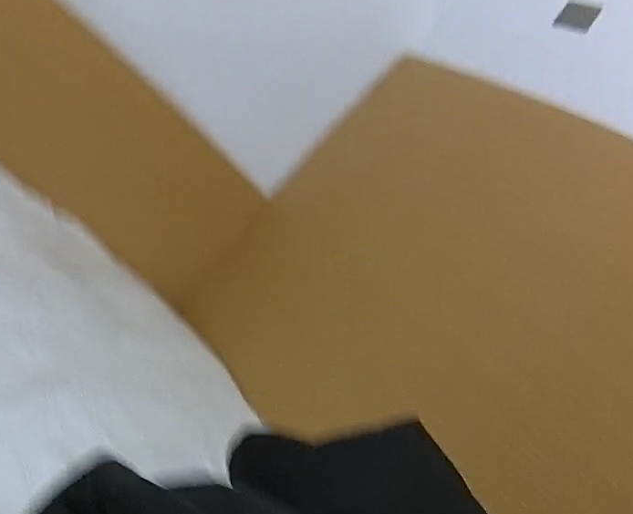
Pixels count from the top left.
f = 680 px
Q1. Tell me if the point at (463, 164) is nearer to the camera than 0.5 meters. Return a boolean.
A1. False

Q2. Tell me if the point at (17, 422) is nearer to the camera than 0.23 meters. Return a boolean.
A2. False

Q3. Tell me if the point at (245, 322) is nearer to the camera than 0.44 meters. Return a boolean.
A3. False

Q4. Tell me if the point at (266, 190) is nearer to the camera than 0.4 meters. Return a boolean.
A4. False

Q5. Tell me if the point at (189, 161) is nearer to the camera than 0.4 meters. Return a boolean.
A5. False

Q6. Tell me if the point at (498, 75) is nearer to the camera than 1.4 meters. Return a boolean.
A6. True

